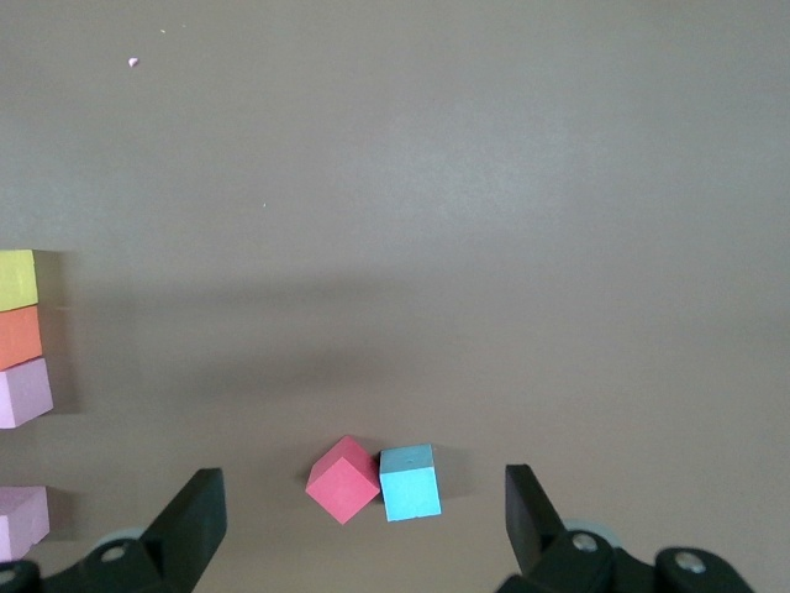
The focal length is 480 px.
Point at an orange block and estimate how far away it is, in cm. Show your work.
Pixel: (20, 336)
Endpoints: (20, 309), (20, 362)
Size in the image = 362 - 309 = 53 px
Real size ~ 5.9 cm
Distance = focal length * real size / size in the image = 480 * 5.9 / 53 = 53.4 cm
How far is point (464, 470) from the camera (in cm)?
58.8
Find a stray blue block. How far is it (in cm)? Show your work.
Pixel: (407, 470)
Endpoints: (403, 448), (414, 517)
Size in the image = sqrt((414 - 403)**2 + (517 - 448)**2) = 70 px
Real size ~ 7.7 cm
Distance = focal length * real size / size in the image = 480 * 7.7 / 70 = 52.8 cm
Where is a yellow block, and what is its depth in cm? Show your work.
Pixel: (17, 268)
Endpoints: (19, 251), (19, 307)
Size in the image = 307 - 251 = 56 px
Real size ~ 6.1 cm
Distance = focal length * real size / size in the image = 480 * 6.1 / 56 = 52.3 cm
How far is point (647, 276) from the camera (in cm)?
55.5
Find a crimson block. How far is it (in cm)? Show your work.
Pixel: (343, 478)
Endpoints: (320, 504), (369, 455)
Size in the image = sqrt((369 - 320)**2 + (504 - 455)**2) = 69 px
Real size ~ 7.6 cm
Distance = focal length * real size / size in the image = 480 * 7.6 / 69 = 52.9 cm
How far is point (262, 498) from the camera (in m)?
0.590
